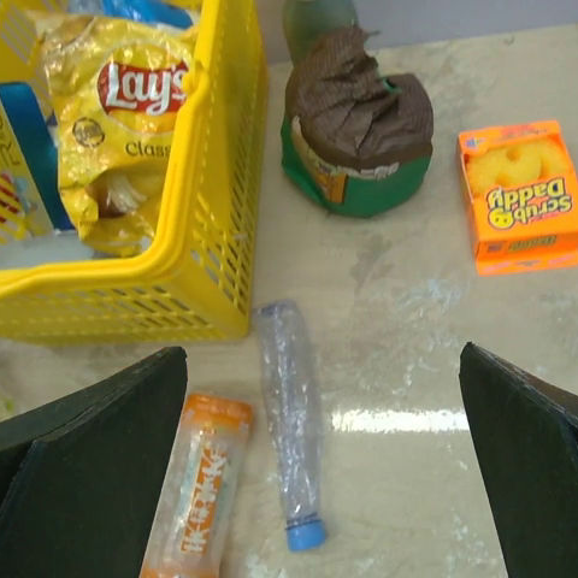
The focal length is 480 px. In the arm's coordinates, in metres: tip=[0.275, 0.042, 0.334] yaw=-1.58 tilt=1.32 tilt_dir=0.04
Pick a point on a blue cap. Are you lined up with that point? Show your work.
Blue cap: pixel (306, 536)
Spot straight below the gripper: (389, 462)
Error right in the image ~ -0.069 m
Error up in the image ~ -0.061 m
Image right, in the arm's axes = (cos(yaw), sin(yaw)) = (cos(-1.58), sin(-1.58)) = (-0.009, -1.000)
Image up, in the arm's axes = (-sin(yaw), cos(yaw)) = (1.000, -0.009)
Move = error right * image right + error up * image up = -0.069 * (-0.009, -1.000) + (-0.061) * (1.000, -0.009) = (-0.060, 0.070) m
Target = tip + move = (0.275, 0.042) + (-0.060, 0.070) = (0.215, 0.112) m
Distance to move = sqrt((-0.060)**2 + 0.070**2) = 0.092 m
Lined up (within 0.02 m)? 0.092 >= 0.02, so no
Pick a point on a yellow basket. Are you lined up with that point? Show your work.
Yellow basket: pixel (186, 289)
Spot straight below the gripper: (389, 462)
Error right in the image ~ -0.127 m
Error up in the image ~ 0.102 m
Image right, in the arm's axes = (cos(yaw), sin(yaw)) = (cos(-1.58), sin(-1.58)) = (-0.009, -1.000)
Image up, in the arm's axes = (-sin(yaw), cos(yaw)) = (1.000, -0.009)
Move = error right * image right + error up * image up = -0.127 * (-0.009, -1.000) + 0.102 * (1.000, -0.009) = (0.103, 0.126) m
Target = tip + move = (0.275, 0.042) + (0.103, 0.126) = (0.378, 0.168) m
Distance to move = sqrt(0.103**2 + 0.126**2) = 0.163 m
Lined up (within 0.02 m)? 0.163 >= 0.02, so no
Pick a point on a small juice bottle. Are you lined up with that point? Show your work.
Small juice bottle: pixel (190, 524)
Spot straight below the gripper: (389, 462)
Error right in the image ~ -0.161 m
Error up in the image ~ -0.052 m
Image right, in the arm's axes = (cos(yaw), sin(yaw)) = (cos(-1.58), sin(-1.58)) = (-0.009, -1.000)
Image up, in the arm's axes = (-sin(yaw), cos(yaw)) = (1.000, -0.009)
Move = error right * image right + error up * image up = -0.161 * (-0.009, -1.000) + (-0.052) * (1.000, -0.009) = (-0.051, 0.161) m
Target = tip + move = (0.275, 0.042) + (-0.051, 0.161) = (0.224, 0.203) m
Distance to move = sqrt((-0.051)**2 + 0.161**2) = 0.169 m
Lined up (within 0.02 m)? 0.169 >= 0.02, so no
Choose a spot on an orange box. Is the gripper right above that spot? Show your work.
Orange box: pixel (528, 217)
Spot straight below the gripper: (389, 462)
Error right in the image ~ 0.150 m
Error up in the image ~ 0.218 m
Image right, in the arm's axes = (cos(yaw), sin(yaw)) = (cos(-1.58), sin(-1.58)) = (-0.009, -1.000)
Image up, in the arm's axes = (-sin(yaw), cos(yaw)) = (1.000, -0.009)
Move = error right * image right + error up * image up = 0.150 * (-0.009, -1.000) + 0.218 * (1.000, -0.009) = (0.217, -0.152) m
Target = tip + move = (0.275, 0.042) + (0.217, -0.152) = (0.492, -0.110) m
Distance to move = sqrt(0.217**2 + (-0.152)**2) = 0.265 m
Lined up (within 0.02 m)? 0.265 >= 0.02, so no
